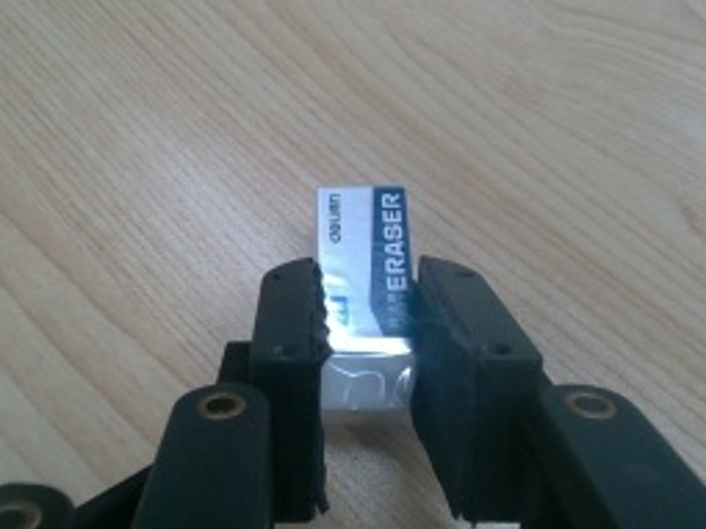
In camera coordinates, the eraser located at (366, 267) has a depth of 9.0 cm.
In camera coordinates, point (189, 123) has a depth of 14.6 cm.
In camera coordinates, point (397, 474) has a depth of 11.0 cm.
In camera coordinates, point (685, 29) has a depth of 15.9 cm.
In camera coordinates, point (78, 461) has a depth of 11.1 cm.
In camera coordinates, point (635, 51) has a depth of 15.6 cm.
